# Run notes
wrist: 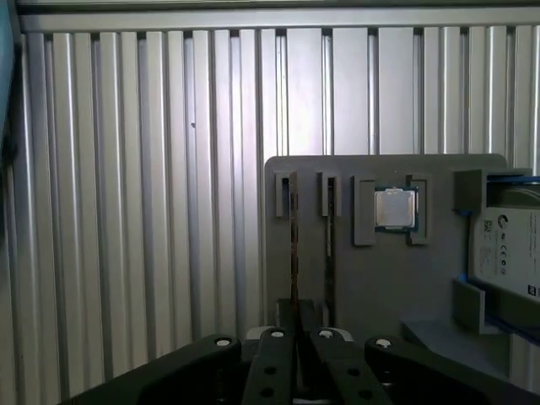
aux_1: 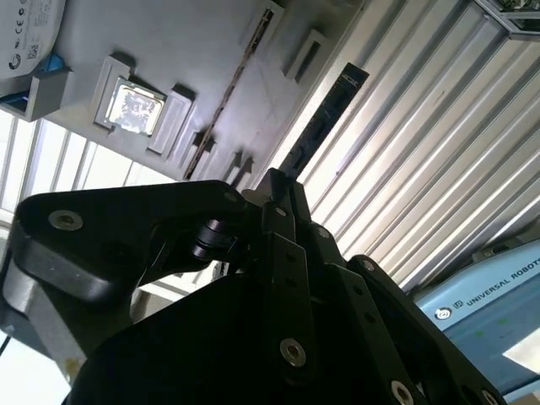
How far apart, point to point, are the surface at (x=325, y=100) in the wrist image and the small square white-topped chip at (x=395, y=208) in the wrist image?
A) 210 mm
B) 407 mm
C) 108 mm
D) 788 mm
C) 108 mm

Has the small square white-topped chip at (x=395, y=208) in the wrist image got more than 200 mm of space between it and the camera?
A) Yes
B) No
A) Yes

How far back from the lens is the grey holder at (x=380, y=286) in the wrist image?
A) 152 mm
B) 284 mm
B) 284 mm

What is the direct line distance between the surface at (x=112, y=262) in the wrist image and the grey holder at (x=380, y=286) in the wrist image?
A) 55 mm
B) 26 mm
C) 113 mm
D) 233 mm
D) 233 mm

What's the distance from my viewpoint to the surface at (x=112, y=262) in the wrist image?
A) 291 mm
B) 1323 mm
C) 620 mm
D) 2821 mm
A) 291 mm

